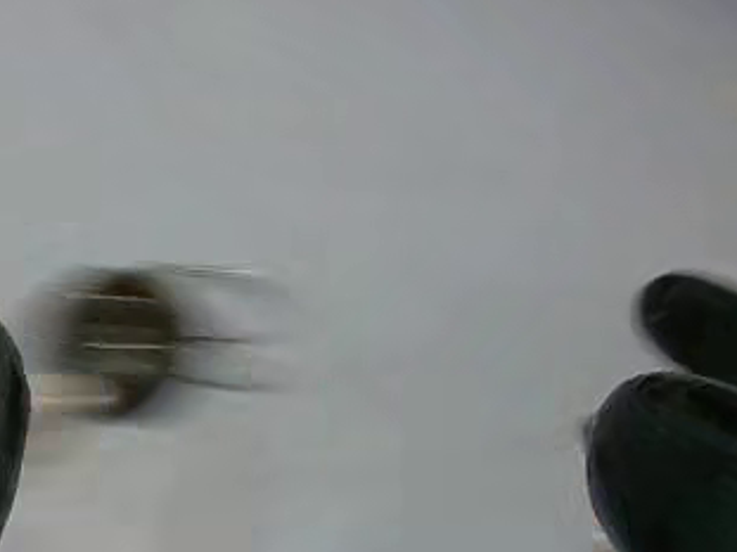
(1) distance camera the spot at pixel <188, 247>
[1] 29.2 cm
[2] 14.2 cm
[3] 60.1 cm
[4] 123.7 cm
Solution: 1
(2) How much extra depth does the spot at pixel <69, 15> have over the spot at pixel <266, 517>?
[1] 29.6 cm
[2] 10.8 cm
[3] 17.9 cm
[4] 6.6 cm
Solution: 3
(3) Distance between the spot at pixel <245, 316> and the key at <119, 337> please
[1] 3.9 cm
[2] 1.8 cm
Solution: 1
(4) Please verify whether the lens is less than 20 cm from the key at <119, 337>.
[1] No
[2] Yes
Solution: 1
